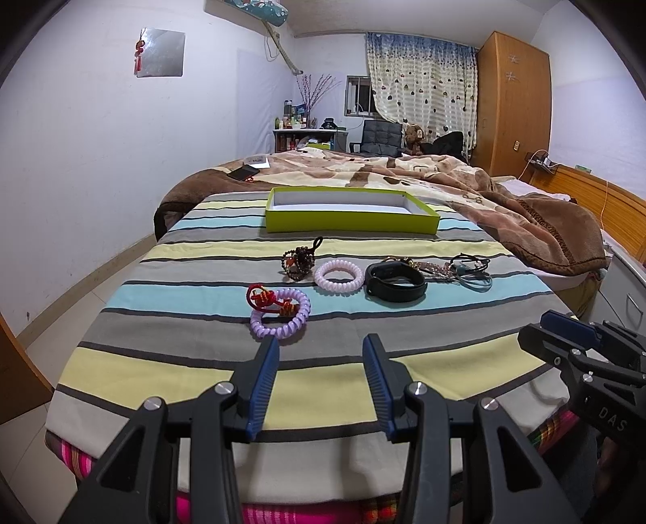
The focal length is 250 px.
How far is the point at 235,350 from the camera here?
173 millimetres

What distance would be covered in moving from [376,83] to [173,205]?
2605 millimetres

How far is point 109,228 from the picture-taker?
1.05 metres

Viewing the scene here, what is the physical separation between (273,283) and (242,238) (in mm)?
124

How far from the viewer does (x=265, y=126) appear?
225.0cm

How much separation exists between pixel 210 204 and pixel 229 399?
49.5cm

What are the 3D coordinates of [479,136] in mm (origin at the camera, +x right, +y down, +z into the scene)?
(1605, -1412, 1809)

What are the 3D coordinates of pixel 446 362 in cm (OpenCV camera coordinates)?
(9.6, 6.4, 16.2)

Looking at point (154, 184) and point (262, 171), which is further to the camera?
point (154, 184)

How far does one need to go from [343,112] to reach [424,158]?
63.49 inches

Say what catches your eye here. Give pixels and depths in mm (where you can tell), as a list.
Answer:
- phone (242, 172): 955 mm
- wardrobe (513, 101)
- empty lime-green tray (351, 222): 359 mm
- black wristband (396, 282)
- pink coil band (338, 277)
- lilac coil band (281, 315)

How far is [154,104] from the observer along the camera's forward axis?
1.02 m

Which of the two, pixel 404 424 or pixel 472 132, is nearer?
pixel 404 424

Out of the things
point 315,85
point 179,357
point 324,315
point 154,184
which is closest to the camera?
point 179,357

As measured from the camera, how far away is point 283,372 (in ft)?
0.52

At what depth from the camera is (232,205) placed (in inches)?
18.55

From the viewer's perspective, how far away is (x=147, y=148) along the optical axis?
1127mm

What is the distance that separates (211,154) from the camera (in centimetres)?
169.7
